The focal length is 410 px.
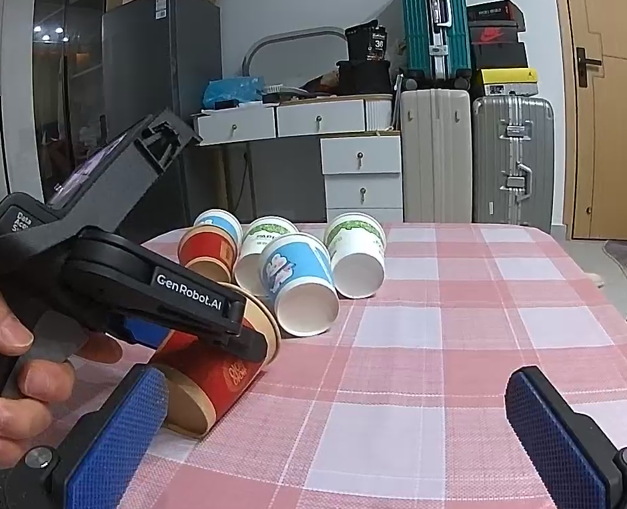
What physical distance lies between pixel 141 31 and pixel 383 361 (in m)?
2.53

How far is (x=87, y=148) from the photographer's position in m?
2.79

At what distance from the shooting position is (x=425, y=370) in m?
0.30

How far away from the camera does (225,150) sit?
266.9cm

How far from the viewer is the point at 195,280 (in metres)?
0.19

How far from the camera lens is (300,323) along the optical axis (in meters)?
0.36

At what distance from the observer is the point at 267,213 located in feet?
8.93

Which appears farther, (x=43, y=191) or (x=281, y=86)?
(x=43, y=191)

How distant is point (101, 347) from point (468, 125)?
5.785 ft

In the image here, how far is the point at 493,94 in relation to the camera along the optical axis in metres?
1.71

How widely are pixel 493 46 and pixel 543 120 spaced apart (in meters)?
0.48

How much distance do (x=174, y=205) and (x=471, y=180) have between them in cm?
166.4

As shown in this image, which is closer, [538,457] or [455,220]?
[538,457]

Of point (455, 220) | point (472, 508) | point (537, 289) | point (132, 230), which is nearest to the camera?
point (472, 508)

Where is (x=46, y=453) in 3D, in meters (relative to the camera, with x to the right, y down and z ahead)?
(-0.058, 0.043, 0.067)

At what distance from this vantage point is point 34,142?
2.97 metres

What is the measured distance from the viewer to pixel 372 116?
1.83 m

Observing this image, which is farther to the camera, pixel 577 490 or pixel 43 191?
pixel 43 191

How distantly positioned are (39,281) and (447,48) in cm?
192.7

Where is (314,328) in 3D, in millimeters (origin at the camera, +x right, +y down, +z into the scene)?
(1, 68, 368)

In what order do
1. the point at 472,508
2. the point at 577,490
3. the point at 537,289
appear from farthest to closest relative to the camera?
1. the point at 537,289
2. the point at 472,508
3. the point at 577,490

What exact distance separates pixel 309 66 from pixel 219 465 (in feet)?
8.05

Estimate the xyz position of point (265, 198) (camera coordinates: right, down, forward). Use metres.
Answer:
(-0.323, -0.374, 2.699)
